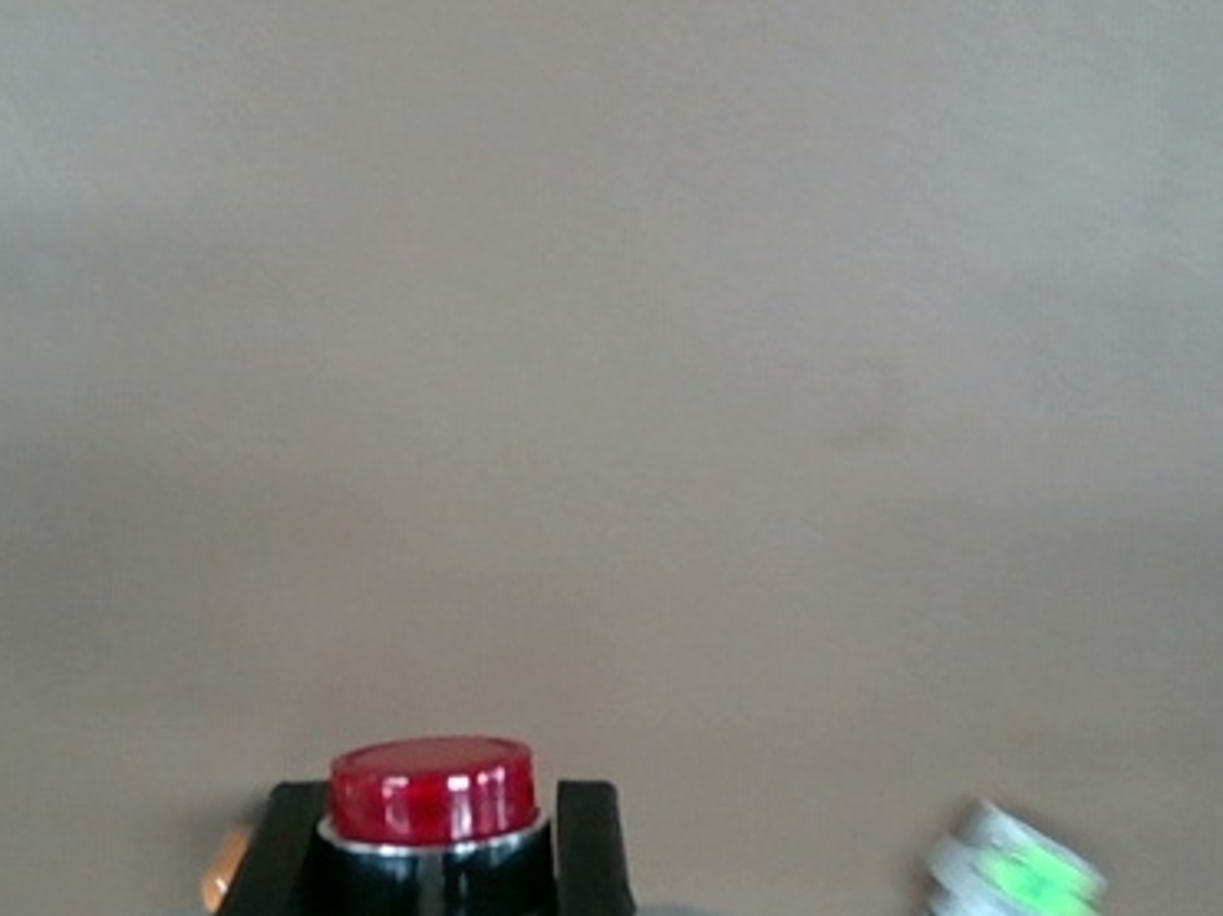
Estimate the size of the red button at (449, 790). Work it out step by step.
Physical span ≈ 2.2 cm
Opposite edges: (331, 790), (532, 790)
Span in pixels = 532 − 331 = 201 px
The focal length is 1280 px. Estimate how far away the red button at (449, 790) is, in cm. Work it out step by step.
Depth = focal length × physical span / span in pixels = 1280 × 2.2 / 201 = 14.0 cm
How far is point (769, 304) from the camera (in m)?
0.428
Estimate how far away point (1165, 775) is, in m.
0.450
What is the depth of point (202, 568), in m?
0.442
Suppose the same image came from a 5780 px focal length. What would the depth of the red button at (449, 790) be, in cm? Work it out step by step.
Depth = focal length × physical span / span in pixels = 5780 × 2.2 / 201 = 63.3 cm
